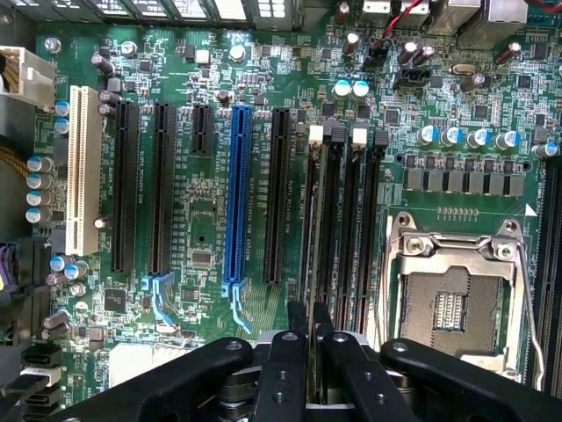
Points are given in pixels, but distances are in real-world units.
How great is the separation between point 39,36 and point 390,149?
19.8 centimetres

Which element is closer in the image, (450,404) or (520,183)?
(450,404)

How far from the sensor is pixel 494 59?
0.18 m

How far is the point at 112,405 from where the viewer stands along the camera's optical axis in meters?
0.07

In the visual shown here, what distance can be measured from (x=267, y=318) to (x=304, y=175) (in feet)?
0.26

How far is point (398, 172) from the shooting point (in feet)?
0.60

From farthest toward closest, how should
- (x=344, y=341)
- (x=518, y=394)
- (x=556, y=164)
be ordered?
(x=556, y=164)
(x=344, y=341)
(x=518, y=394)

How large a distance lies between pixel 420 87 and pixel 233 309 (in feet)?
0.49

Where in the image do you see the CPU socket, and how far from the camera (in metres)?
(452, 299), 0.182 metres

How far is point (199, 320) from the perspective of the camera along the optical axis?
0.19 m

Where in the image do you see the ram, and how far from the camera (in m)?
(313,256), 0.183 m

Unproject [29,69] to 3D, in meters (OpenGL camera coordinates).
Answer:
(-0.122, 0.070, -0.166)

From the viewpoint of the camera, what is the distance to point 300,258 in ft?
0.61

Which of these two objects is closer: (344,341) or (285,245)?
(344,341)

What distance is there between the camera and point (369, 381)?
0.08 metres

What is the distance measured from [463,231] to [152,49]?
0.19 meters

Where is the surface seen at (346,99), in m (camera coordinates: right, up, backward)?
(0.035, 0.061, -0.182)

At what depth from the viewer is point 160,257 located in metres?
0.18

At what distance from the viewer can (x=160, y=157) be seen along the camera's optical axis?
181mm

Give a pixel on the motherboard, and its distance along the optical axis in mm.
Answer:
(203, 220), 188 mm
